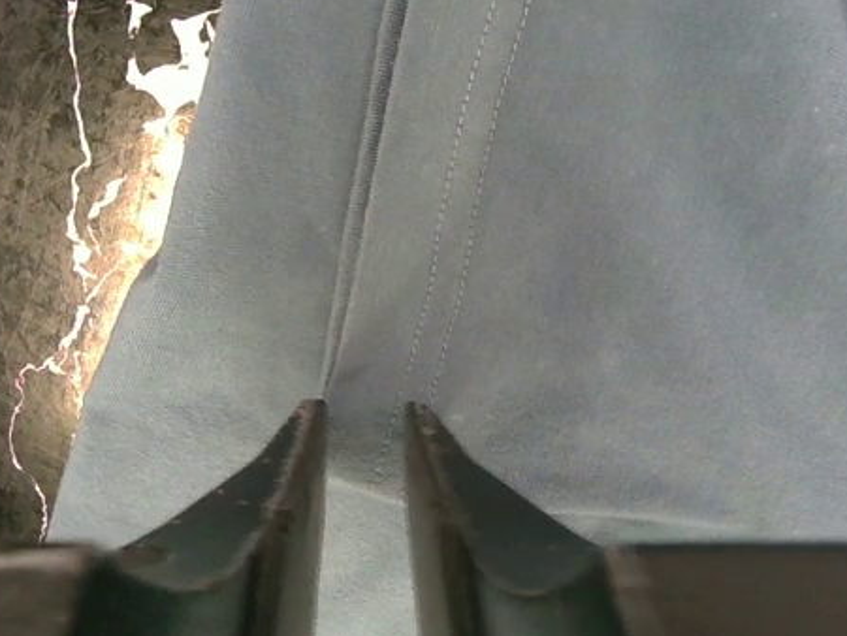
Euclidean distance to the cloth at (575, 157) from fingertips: 6.5 centimeters
